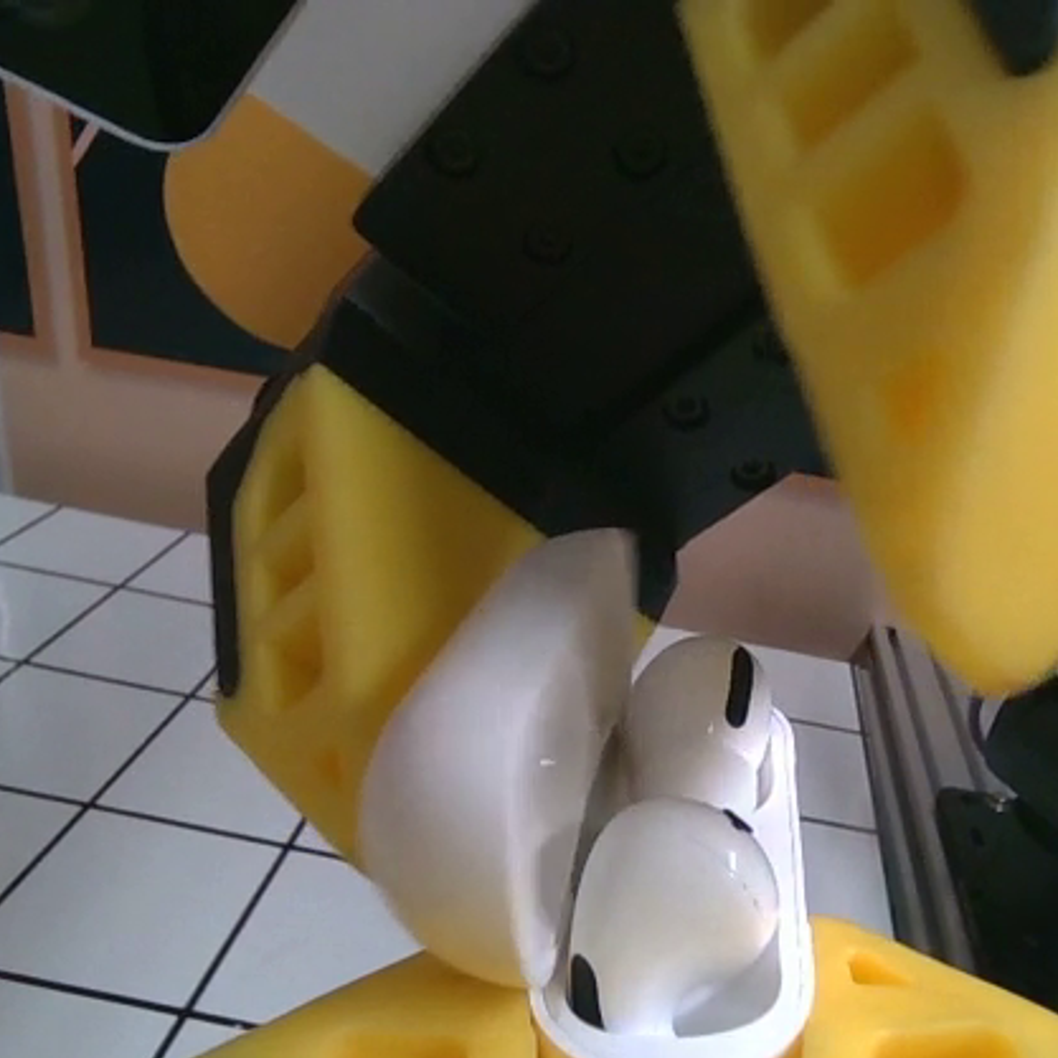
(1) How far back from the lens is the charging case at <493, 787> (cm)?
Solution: 7.3 centimeters
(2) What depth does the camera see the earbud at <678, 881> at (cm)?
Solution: 7.1 centimeters
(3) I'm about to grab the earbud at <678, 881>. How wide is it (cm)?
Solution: 1.4 centimeters
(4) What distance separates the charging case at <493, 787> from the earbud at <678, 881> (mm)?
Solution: 15 millimeters
